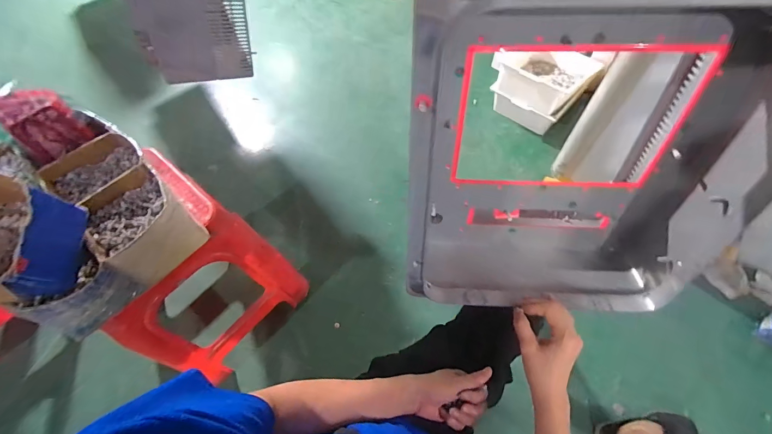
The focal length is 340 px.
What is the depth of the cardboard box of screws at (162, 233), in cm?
60.7
